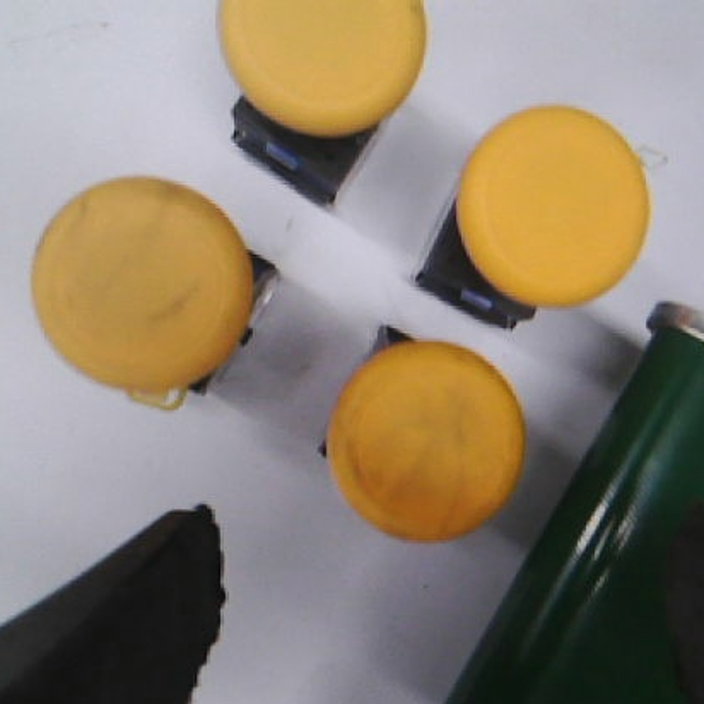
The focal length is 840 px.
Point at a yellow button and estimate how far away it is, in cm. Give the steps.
Location: (552, 209)
Endpoints: (552, 106), (552, 305)
Size in pixels = 305 − 106 = 199 px
Actual size ≈ 3.8 cm
Distance from the camera = focal length × actual size ÷ size in pixels = 840 × 3.8 ÷ 199 = 16.0 cm
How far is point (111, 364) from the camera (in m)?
0.150
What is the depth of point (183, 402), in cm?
22.4
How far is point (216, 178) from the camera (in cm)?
22.4
